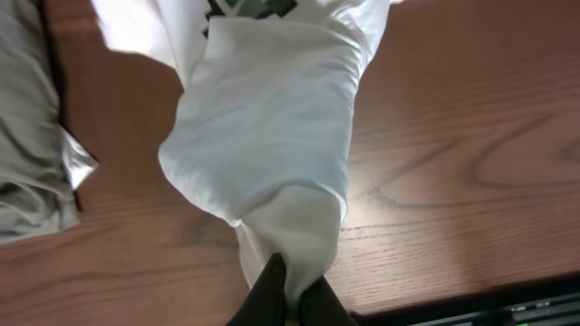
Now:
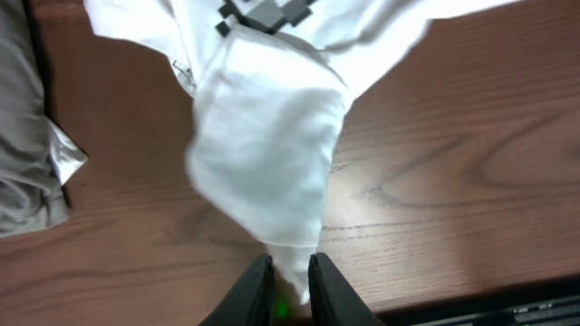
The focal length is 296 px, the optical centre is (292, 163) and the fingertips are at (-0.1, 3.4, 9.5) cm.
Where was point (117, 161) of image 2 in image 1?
[126, 167]
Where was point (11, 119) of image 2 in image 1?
[28, 127]
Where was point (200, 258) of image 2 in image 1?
[206, 260]
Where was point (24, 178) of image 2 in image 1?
[39, 183]
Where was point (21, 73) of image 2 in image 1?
[37, 84]
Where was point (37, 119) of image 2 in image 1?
[52, 128]
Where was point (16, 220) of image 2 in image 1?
[31, 223]
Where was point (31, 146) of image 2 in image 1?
[46, 152]
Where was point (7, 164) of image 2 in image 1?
[24, 169]
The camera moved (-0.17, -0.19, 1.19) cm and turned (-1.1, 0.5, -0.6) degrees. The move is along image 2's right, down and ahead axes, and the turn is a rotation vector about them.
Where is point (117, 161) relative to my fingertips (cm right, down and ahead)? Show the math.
Same point in image 1: (126, 167)
Lens distortion: small
With the camera's turn undone = (126, 167) rotated by (1.1, -0.5, 0.6) degrees = (123, 160)
Shift in x = 123 - 117 = 6 px, too small to triangulate
Depth by eye ≈ 28.1 cm
Right of the camera ≈ -16.8 cm
Down from the camera ≈ -0.2 cm
Offset = (right, down, depth) - fingertips = (-16.8, -0.2, 28.1) - (-0.1, 3.4, 9.5) = (-16.7, -3.6, 18.6) cm
Would the fingertips close on that exact spot? no
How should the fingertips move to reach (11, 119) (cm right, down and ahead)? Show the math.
Same point in image 1: (28, 127)
Lens distortion: small
With the camera's turn undone = (28, 127) rotated by (1.1, -0.5, 0.6) degrees = (23, 118)
Shift in x = 23 - 11 = 12 px
Pixels from centre = 23 - 292 = -269 px
Depth = (focal length * move right - pixels from centre * move ahead) / shift = (296 * (-0.17) - (-269) * 1.19) / 12 = (-50.32 - (-320.11)) / 12 = 269.79 / 12 = 22.5 cm
Right of the camera ≈ -21.7 cm
Down from the camera ≈ -3.4 cm
Offset = (right, down, depth) - fingertips = (-21.7, -3.4, 22.5) - (-0.1, 3.4, 9.5) = (-21.6, -6.8, 13.0) cm
Would the fingertips close on that exact spot? no
